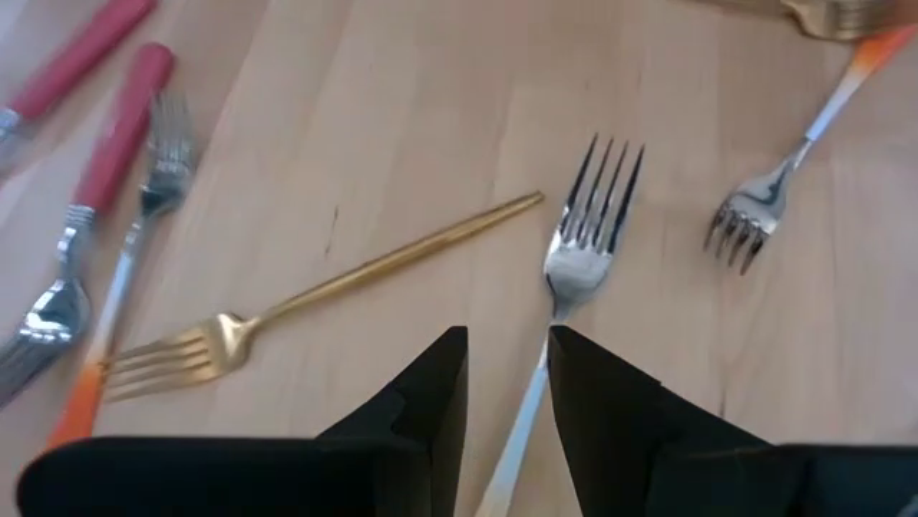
Query: With y growing downward, would a filter keeping objects whose y is smaller than the y of the gold fork at column 198, row 354 keep the pink handle at column 151, row 66?
Result: yes
Query: If I stand where the camera is, which way do I move my hand to go from the silver fork at column 588, row 231 to the pink handle at column 151, row 66, left or right?
Result: left
Query: With pixel x growing to the right, is the x of the silver fork at column 588, row 231 minus the x of the gold fork at column 198, row 354 positive or negative?
Result: positive
Query: Drag the pink handle at column 151, row 66 horizontally toward the nearest side edge of the frame. Which of its sides is at the back, left or right?
Result: right
